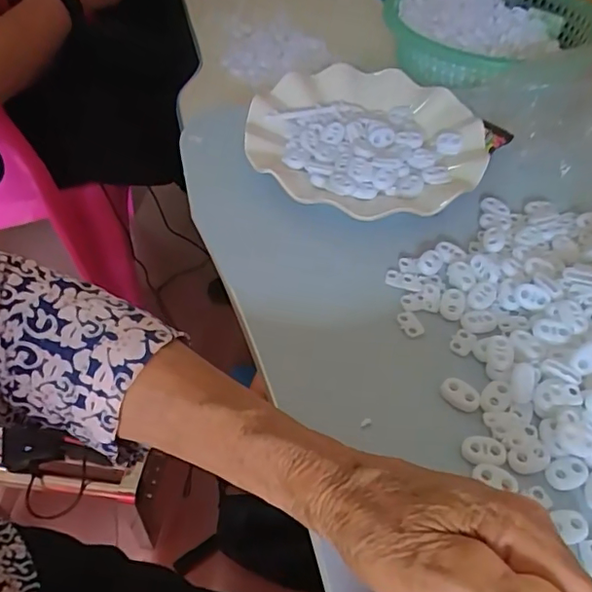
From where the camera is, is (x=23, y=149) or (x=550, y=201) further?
(x=23, y=149)

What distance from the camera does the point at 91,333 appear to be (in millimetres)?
281

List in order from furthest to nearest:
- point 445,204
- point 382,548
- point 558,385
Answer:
1. point 445,204
2. point 558,385
3. point 382,548

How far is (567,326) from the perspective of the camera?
1.049ft

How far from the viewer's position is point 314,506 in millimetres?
222

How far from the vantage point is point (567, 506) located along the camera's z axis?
10.55 inches

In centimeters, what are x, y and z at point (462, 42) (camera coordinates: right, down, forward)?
(18.5, -28.2, 61.1)

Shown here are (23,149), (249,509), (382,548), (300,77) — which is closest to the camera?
(382,548)

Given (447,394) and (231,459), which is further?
(447,394)

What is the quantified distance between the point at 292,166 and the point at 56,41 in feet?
1.842

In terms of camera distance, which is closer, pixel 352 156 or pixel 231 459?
pixel 231 459

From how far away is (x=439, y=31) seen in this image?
59.8cm

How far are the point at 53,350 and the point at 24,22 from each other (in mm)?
662

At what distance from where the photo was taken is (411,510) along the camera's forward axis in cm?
19.8

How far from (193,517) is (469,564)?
91.4 cm

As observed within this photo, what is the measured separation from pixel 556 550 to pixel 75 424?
0.226 m

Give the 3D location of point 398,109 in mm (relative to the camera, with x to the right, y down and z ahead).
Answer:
(87, -159, 468)

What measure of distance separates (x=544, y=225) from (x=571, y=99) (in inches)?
5.27

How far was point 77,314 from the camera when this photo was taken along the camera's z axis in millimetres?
285

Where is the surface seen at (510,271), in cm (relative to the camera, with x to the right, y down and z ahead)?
(13.9, -1.6, 35.7)

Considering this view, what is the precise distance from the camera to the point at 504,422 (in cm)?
29.2

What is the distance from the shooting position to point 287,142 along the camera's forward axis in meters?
0.426

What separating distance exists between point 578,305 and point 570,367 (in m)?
0.048
